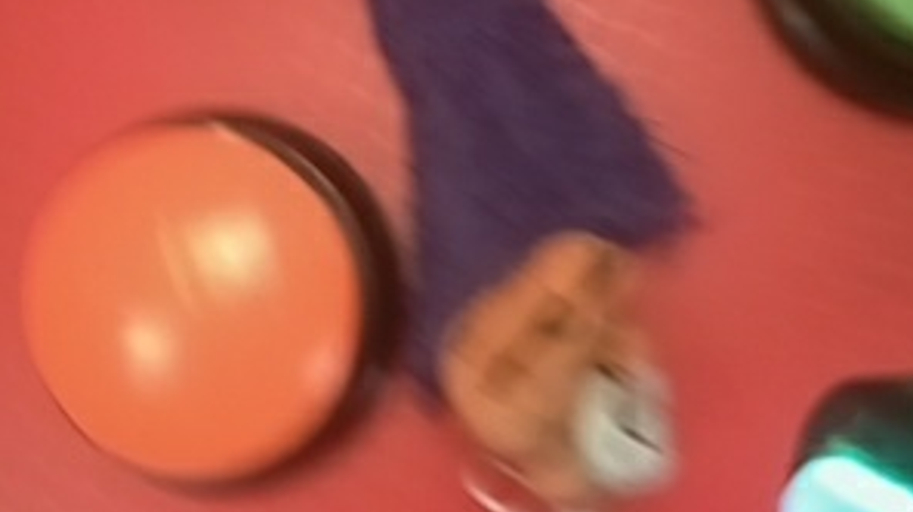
If the image were mistakenly rotated 180 degrees, which side of centre would the larger orange-topped button @ <198, 266> land on, left or right?
=> right
Should the camera pan left to bring the larger orange-topped button @ <198, 266> to the centre of the shot?
=> yes
